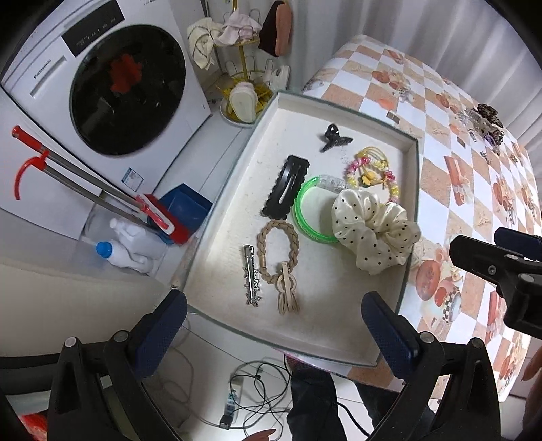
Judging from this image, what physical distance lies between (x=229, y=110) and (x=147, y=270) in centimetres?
89.1

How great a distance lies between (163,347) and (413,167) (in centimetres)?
31.3

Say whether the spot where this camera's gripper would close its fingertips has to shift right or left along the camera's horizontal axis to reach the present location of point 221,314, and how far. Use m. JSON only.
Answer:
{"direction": "left", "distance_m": 0.056}

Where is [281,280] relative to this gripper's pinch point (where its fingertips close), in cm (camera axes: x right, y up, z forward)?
(0.9, -1.6, 8.6)

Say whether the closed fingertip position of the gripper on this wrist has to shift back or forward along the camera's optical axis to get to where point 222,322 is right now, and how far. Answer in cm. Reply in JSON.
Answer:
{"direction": "forward", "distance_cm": 5.5}

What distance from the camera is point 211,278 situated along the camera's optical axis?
22.2 centimetres

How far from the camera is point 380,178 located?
0.24m

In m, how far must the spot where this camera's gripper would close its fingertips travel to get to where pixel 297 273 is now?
0.09

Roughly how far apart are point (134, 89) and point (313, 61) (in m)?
0.75

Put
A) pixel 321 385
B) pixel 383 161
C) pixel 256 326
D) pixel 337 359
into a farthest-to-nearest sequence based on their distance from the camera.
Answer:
pixel 321 385, pixel 383 161, pixel 256 326, pixel 337 359

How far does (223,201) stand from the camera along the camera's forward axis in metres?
0.22

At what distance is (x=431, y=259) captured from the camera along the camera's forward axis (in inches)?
8.58

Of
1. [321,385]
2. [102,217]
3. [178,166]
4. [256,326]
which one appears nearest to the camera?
[256,326]

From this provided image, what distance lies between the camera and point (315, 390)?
1.532 feet

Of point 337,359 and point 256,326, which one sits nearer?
point 337,359

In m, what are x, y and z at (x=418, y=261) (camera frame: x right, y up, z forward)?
(0.185, -0.037, 0.219)

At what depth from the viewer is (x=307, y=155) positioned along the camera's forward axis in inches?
9.92

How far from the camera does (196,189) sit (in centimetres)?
89.5

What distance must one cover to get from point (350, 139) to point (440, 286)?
9.13 inches

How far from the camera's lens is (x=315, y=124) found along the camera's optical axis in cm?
26.6

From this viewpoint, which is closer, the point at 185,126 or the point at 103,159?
the point at 103,159

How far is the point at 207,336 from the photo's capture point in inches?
29.03

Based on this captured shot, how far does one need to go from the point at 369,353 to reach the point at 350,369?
3.0 cm

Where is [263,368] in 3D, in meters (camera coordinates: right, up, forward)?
(-0.039, -0.537, 0.694)

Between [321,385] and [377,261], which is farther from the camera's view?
[321,385]

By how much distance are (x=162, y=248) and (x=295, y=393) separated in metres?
0.75

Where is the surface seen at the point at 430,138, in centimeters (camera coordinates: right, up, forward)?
(27.9, 16.6, 26.7)
